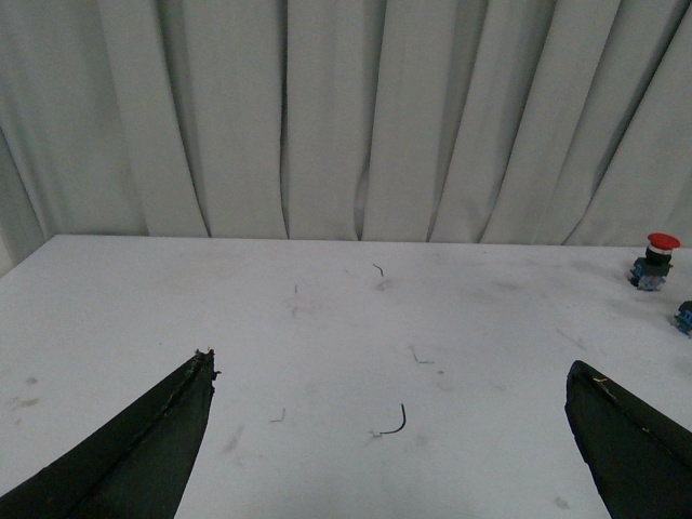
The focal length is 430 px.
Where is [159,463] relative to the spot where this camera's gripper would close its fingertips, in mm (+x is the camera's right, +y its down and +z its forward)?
(-42, 14, -25)

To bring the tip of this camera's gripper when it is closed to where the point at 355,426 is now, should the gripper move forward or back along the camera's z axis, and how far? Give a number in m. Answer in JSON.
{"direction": "forward", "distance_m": 0.294}

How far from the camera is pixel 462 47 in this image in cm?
53.3

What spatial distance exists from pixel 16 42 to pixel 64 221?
25.6 cm

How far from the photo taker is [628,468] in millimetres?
80

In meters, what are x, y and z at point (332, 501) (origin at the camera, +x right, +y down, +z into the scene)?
(-0.011, 0.183, 0.333)

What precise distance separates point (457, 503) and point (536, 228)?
0.483m

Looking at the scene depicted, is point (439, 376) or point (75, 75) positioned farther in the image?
point (75, 75)

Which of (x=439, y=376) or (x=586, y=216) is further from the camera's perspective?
(x=586, y=216)

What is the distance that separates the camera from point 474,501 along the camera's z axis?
339 millimetres

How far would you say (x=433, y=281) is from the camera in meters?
0.614

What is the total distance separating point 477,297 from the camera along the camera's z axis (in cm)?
58.4

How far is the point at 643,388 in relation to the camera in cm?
45.2

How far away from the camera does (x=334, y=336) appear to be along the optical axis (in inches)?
19.83

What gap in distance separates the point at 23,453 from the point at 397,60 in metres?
0.555

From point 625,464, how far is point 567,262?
66.3cm

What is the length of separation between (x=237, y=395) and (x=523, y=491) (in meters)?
0.268

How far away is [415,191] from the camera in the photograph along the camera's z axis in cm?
64.2

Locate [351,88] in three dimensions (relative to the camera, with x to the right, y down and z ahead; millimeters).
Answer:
(7, -229, 556)

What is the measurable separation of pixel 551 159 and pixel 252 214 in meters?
0.444

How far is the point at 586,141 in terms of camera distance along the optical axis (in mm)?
599

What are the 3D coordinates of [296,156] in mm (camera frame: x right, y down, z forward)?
(-69, -154, 606)

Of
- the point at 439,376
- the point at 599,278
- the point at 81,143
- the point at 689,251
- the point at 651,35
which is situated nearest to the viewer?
the point at 439,376

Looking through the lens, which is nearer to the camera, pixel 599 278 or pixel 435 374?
pixel 435 374

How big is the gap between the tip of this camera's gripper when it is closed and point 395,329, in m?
0.427

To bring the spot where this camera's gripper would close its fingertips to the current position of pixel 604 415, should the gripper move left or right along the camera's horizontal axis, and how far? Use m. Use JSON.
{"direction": "right", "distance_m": 0.043}

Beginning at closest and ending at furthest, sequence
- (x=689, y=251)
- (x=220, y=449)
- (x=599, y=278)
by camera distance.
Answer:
(x=220, y=449) < (x=599, y=278) < (x=689, y=251)
